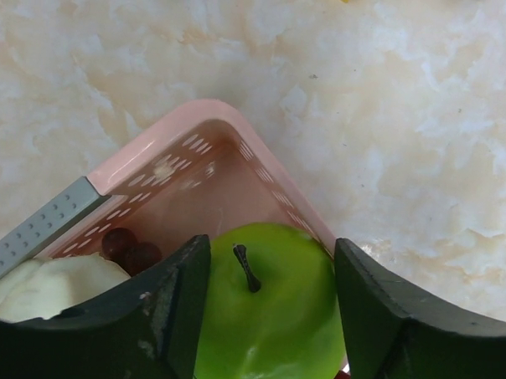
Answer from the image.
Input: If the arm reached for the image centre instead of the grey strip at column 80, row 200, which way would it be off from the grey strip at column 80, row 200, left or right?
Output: right
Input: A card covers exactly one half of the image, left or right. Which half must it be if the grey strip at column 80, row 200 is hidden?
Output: left
